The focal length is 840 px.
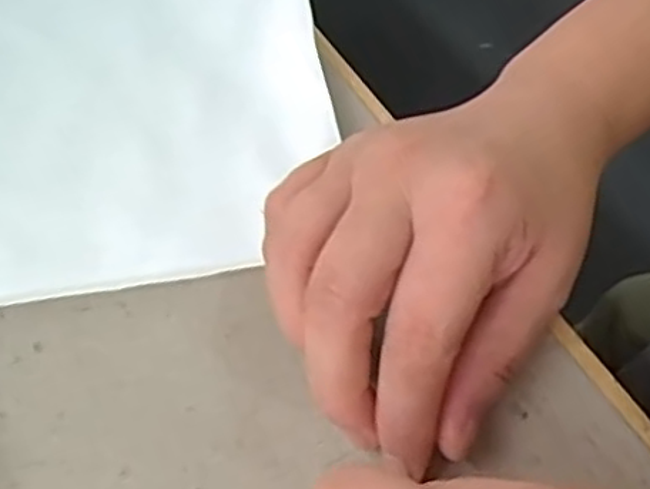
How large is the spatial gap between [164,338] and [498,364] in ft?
0.355

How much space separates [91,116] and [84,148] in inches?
0.64

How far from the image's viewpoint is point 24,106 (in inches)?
12.82

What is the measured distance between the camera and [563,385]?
262mm

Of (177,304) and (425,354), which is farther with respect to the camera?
(177,304)

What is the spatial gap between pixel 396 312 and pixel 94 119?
0.509 feet

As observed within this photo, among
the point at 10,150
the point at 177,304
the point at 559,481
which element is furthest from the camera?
the point at 10,150

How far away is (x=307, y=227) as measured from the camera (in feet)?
0.802

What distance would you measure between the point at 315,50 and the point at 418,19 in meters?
1.361

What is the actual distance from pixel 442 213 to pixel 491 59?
4.747 feet

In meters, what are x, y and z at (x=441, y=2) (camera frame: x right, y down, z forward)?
(0.232, -0.483, 1.630)

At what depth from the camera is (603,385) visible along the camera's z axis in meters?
0.262

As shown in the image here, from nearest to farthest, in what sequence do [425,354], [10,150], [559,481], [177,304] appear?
[425,354]
[559,481]
[177,304]
[10,150]

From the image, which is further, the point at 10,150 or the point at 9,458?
the point at 10,150

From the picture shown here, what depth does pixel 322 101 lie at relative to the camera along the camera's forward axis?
1.029 feet

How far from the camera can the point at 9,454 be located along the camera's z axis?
257mm

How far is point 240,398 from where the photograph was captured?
0.266 meters

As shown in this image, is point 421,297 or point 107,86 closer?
point 421,297

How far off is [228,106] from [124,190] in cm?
5.2

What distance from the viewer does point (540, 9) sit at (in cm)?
162.8

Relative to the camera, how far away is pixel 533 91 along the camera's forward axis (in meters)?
0.274

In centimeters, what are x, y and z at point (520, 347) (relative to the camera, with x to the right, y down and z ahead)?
(5.7, 2.9, 24.6)

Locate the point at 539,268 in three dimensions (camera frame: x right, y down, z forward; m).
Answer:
(0.063, 0.007, 0.247)
